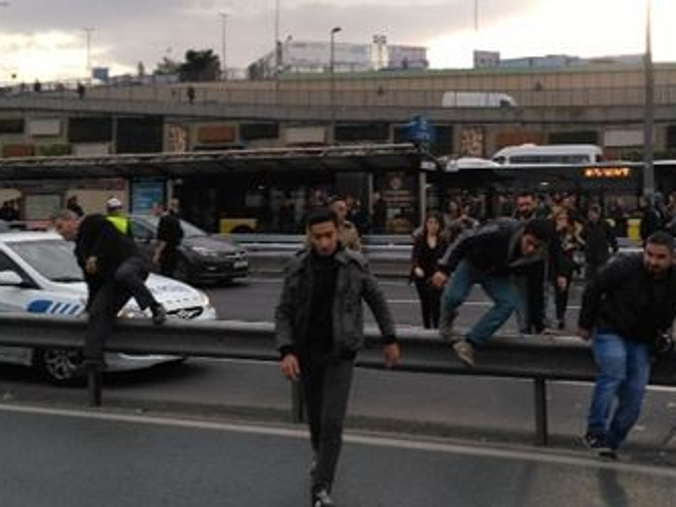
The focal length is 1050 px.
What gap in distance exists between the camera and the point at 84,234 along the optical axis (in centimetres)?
910

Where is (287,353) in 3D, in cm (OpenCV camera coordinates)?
(-27, 54, 570)

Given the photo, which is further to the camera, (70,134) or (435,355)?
(70,134)

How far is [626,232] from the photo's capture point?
1013 inches

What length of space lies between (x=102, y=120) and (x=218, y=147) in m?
7.21

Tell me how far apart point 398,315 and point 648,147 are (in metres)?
12.4

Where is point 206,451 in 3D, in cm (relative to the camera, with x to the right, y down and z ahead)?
(-89, 133, 723)

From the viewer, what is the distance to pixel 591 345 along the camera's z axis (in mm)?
7040

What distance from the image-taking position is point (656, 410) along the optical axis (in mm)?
8399

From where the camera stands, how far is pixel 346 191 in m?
26.5

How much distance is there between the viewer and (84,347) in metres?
9.04

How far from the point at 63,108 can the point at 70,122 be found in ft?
3.14

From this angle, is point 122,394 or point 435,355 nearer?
point 435,355

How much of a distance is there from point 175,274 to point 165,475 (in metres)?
12.3

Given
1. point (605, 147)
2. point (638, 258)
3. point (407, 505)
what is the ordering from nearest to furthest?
1. point (407, 505)
2. point (638, 258)
3. point (605, 147)

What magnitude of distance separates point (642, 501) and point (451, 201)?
68.0ft

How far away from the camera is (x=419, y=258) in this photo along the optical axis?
12.8m

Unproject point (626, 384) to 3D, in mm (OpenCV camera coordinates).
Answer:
(1866, 848, 6747)

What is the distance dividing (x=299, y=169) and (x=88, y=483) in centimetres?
2055

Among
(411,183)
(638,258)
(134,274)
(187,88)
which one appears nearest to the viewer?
(638,258)

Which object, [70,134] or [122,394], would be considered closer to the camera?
[122,394]

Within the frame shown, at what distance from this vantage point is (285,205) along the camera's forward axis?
88.7 feet

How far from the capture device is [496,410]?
27.9ft
